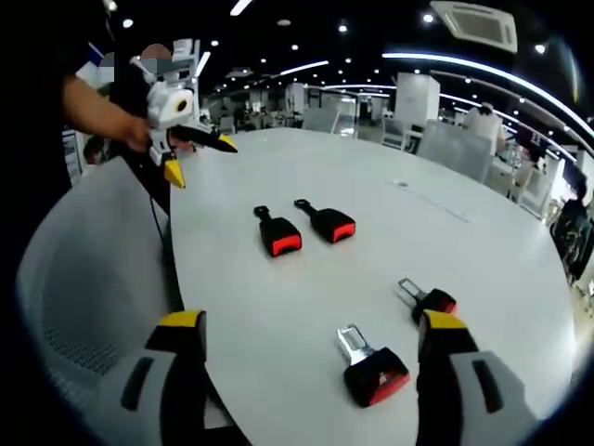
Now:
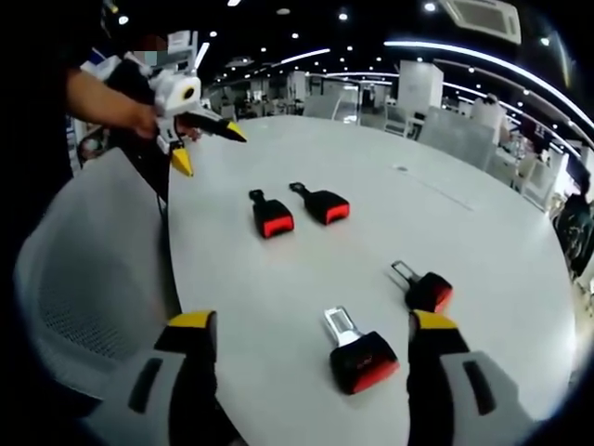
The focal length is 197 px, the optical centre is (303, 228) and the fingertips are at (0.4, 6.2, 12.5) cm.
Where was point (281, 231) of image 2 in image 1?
[289, 250]
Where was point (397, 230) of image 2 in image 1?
[402, 247]
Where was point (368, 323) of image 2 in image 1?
[379, 340]
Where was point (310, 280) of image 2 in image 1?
[320, 299]
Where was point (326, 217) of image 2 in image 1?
[333, 236]
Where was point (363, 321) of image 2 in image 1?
[373, 339]
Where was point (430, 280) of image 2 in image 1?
[435, 296]
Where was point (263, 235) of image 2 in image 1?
[271, 253]
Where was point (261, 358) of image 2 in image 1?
[275, 377]
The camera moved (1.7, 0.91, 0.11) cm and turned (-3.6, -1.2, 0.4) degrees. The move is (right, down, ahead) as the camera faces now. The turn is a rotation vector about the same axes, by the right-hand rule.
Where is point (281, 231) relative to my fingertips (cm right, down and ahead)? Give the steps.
In image 1: (289, 250)
Lens distortion: small
Corrected for the turn = (289, 250) rotated by (3.6, 1.2, -0.4) degrees = (293, 238)
Parallax in x = 293 - 281 = 12 px
Pixels from centre = 293 - 303 = -10 px
Depth = (focal length × move right - pixels from centre × move ahead) / parallax = (197 × 1.7 - (-10) × 0.11) / 12 = (334.9 - (-1.1)) / 12 = 336 / 12 = 28.0 cm
Right of the camera = (x - centre x) × depth / focal length = (281 - 303) × 28.0 / 197 = -3.1 cm
Down from the camera = (y - centre y) × depth / focal length = (231 - 228) × 28.0 / 197 = 0.4 cm
Offset = (right, down, depth) - fingertips = (-3.1, 0.4, 28.0) - (0.4, 6.2, 12.5) = (-3.5, -5.8, 15.5) cm
Between the fingers? no
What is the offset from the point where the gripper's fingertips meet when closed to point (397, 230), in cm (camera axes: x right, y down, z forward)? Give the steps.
In image 1: (402, 247)
Lens distortion: too large to triangulate
Depth ≈ 29.8 cm
Right of the camera ≈ 15.6 cm
Down from the camera ≈ 0.5 cm
Offset = (right, down, depth) - fingertips = (15.6, 0.5, 29.8) - (0.4, 6.2, 12.5) = (15.2, -5.7, 17.3) cm
Between the fingers? no
